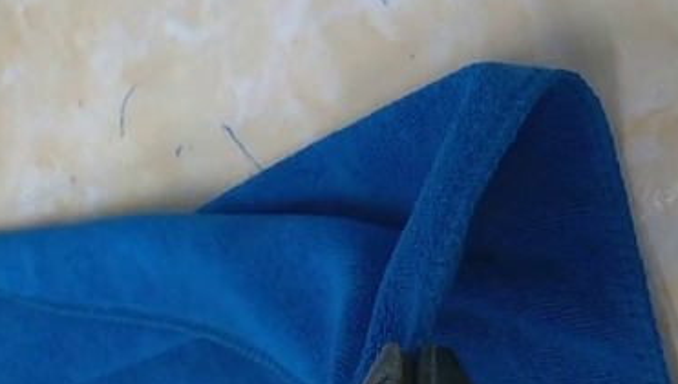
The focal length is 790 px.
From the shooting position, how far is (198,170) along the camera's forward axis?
267 millimetres

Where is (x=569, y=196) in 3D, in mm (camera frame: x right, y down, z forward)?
(56, 1, 188)

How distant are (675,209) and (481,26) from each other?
0.220 feet

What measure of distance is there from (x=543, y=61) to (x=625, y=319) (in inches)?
2.62

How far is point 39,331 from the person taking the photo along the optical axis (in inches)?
12.75

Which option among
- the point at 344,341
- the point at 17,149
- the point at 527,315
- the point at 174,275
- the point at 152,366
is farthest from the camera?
the point at 17,149

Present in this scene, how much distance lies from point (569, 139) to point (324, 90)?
0.253ft

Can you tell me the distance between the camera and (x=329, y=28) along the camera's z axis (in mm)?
230

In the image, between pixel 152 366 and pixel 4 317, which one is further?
pixel 4 317

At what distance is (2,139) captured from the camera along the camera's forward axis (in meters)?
0.33

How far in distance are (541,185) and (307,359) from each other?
8.7 cm

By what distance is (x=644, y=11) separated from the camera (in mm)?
177

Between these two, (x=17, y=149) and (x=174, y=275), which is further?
(x=17, y=149)

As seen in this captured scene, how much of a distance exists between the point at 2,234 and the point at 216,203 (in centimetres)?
11.5

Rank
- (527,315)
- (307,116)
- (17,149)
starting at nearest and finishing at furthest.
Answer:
1. (527,315)
2. (307,116)
3. (17,149)

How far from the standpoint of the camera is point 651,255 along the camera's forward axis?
0.18 m

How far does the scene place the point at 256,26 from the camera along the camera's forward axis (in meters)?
0.25

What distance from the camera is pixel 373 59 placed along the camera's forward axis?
22.2cm

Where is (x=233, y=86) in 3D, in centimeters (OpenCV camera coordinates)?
(-3.2, -3.2, 25.4)

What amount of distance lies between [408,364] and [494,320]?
0.07m

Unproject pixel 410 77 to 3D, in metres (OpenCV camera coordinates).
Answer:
(0.020, -0.031, 0.216)

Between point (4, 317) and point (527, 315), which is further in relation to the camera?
point (4, 317)

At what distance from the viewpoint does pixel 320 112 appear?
0.23 m
